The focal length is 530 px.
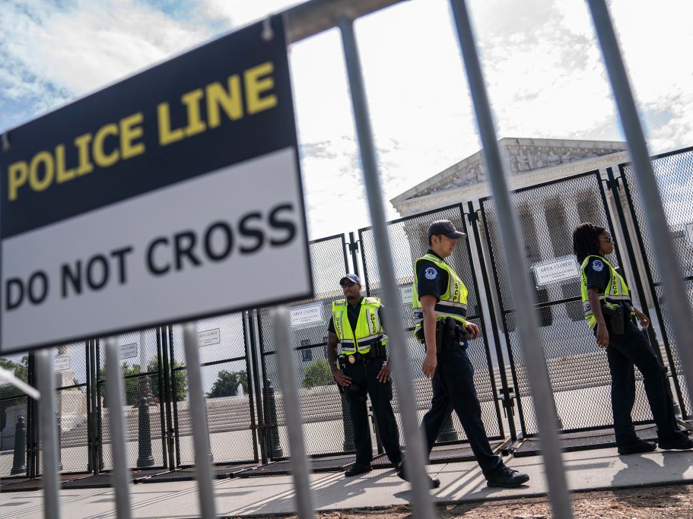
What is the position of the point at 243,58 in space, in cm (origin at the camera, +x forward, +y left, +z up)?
(147, 28, 55)

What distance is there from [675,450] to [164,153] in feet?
15.9

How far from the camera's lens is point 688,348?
1.06 meters

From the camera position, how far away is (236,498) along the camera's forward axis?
541cm

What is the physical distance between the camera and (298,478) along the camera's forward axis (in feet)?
4.29

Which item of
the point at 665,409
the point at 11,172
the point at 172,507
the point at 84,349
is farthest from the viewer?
the point at 84,349

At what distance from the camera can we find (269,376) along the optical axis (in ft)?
25.1

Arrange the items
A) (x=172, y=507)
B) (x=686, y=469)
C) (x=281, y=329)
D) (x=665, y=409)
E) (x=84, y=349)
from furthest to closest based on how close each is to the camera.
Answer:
(x=84, y=349) > (x=172, y=507) > (x=665, y=409) > (x=686, y=469) > (x=281, y=329)

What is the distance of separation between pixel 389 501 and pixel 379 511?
20 cm

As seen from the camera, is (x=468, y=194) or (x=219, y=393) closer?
(x=219, y=393)

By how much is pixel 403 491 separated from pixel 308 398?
321cm

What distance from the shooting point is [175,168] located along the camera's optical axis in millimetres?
1508

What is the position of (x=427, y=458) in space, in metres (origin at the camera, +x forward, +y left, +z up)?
(5.15, -0.79, -1.94)

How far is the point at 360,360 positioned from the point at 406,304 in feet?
5.11

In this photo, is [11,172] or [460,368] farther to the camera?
[460,368]

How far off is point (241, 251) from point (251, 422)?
6644 mm

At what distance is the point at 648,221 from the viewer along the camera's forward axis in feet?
3.68

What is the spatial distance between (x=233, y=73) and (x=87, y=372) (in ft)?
29.8

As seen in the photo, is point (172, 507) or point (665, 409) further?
point (172, 507)

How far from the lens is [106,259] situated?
160cm

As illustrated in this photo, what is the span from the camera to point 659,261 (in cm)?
109

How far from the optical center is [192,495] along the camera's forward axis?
5.85 metres

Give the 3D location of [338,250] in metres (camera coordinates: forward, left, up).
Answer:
(7.44, 0.11, 0.13)
